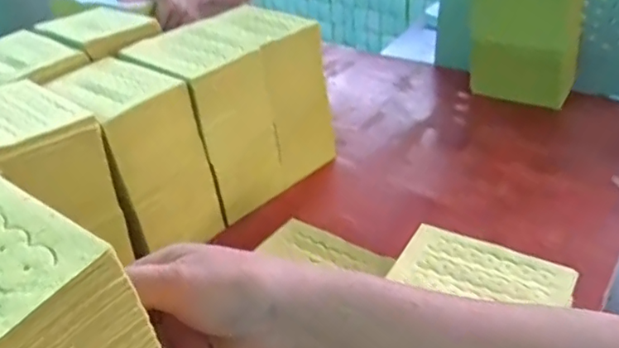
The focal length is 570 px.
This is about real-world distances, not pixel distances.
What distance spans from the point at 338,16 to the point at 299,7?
0.653ft

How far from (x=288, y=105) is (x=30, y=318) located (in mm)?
615

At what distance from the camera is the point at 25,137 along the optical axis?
55.9cm

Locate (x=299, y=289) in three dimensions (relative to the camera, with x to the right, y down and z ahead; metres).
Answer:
(-0.005, 0.060, 0.297)

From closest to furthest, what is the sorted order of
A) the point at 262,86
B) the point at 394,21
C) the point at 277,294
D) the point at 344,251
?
the point at 277,294
the point at 344,251
the point at 262,86
the point at 394,21

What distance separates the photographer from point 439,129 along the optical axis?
96.3cm

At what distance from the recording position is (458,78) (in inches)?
41.11

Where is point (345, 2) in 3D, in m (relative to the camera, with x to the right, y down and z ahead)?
(0.161, -0.763, 2.548)

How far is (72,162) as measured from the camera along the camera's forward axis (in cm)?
58.1

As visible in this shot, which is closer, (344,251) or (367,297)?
(367,297)

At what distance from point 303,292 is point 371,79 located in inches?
34.99

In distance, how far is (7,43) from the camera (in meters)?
0.786

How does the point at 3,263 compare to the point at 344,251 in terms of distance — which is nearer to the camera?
the point at 3,263

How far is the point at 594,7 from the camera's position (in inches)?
38.98

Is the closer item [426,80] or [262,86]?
[262,86]

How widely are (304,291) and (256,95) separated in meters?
0.479

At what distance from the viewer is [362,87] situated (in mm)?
1109

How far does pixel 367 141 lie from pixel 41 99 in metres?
0.519

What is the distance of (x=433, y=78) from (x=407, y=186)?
0.993 feet

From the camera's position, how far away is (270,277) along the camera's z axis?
11.72 inches

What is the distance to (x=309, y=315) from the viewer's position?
11.78 inches

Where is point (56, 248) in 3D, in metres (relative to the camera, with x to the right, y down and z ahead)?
(-0.101, 0.030, 0.227)

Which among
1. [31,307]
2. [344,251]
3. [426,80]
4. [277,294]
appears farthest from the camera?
[426,80]
